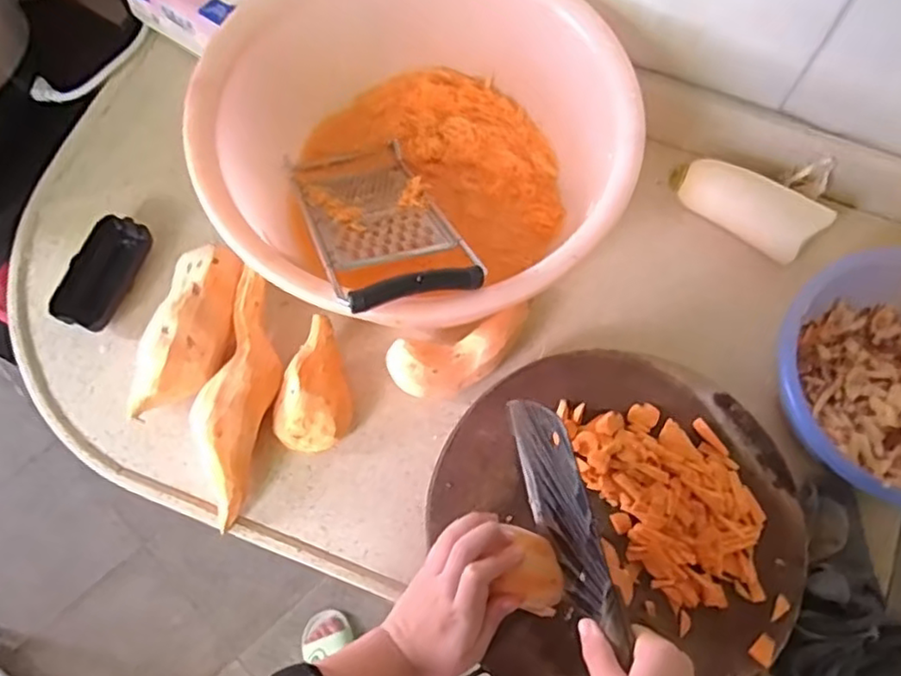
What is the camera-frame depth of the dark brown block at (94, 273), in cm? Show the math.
Opposite edges: (131, 218), (72, 325)
True size across the line of sight ≈ 11.2 cm
Apparent size = sqrt((131 - 72)^2 + (325 - 218)^2) = 122 px
Focal length ≈ 650 px
Distance from the camera = focal length * true size / apparent size = 650 * 11.2 / 122 = 59.7 cm
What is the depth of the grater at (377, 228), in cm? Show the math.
Opposite edges: (328, 281), (472, 249)
True size across the line of sight ≈ 12.5 cm
Apparent size = sqrt((472 - 328)^2 + (281 - 249)^2) = 148 px
Distance from the camera = focal length * true size / apparent size = 650 * 12.5 / 148 = 54.9 cm
